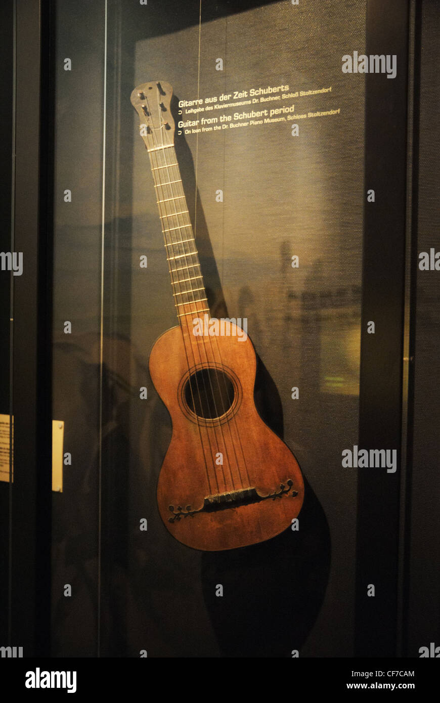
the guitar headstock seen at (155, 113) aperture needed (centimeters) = 6
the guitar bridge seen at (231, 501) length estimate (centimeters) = 25
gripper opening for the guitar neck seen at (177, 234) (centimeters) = 6
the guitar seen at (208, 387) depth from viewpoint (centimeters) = 140
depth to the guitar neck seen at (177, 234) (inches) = 57
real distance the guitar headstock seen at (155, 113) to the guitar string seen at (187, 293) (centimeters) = 36
